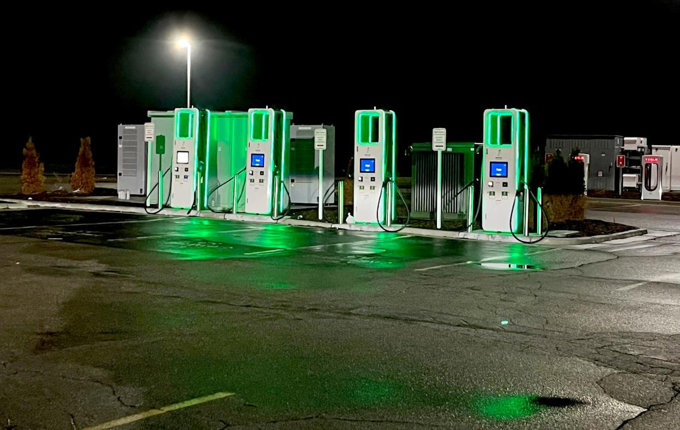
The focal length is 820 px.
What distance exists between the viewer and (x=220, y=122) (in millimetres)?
24031

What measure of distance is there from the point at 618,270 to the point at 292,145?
46.0 feet

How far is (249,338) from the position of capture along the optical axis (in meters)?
8.05

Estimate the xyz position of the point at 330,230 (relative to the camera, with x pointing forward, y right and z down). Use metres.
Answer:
(19.48, -0.21, 0.38)

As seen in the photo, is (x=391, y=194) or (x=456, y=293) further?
(x=391, y=194)

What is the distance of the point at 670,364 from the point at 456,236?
36.3 feet

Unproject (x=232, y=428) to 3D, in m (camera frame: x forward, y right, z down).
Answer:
(5.42, -0.71, 1.40)

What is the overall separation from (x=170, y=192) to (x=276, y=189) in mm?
3811

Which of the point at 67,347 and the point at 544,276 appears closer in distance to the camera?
the point at 67,347

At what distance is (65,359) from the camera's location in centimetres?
723

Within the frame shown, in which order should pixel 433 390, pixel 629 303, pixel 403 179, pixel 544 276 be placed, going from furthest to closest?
pixel 403 179 > pixel 544 276 > pixel 629 303 > pixel 433 390

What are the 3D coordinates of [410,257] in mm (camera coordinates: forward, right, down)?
(14477, 1245, 750)

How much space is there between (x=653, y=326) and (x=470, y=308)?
203 cm

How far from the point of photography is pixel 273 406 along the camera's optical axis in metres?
5.88

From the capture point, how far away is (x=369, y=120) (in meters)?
19.8

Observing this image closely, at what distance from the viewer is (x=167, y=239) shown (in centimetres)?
1678

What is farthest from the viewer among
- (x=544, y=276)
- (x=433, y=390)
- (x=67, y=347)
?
(x=544, y=276)

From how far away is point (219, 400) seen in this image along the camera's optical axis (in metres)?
6.03

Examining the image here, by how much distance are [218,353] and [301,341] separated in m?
0.87

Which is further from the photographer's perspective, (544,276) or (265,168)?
(265,168)

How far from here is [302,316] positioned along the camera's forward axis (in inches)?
360

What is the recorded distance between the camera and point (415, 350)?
25.0ft

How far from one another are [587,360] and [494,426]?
224 centimetres
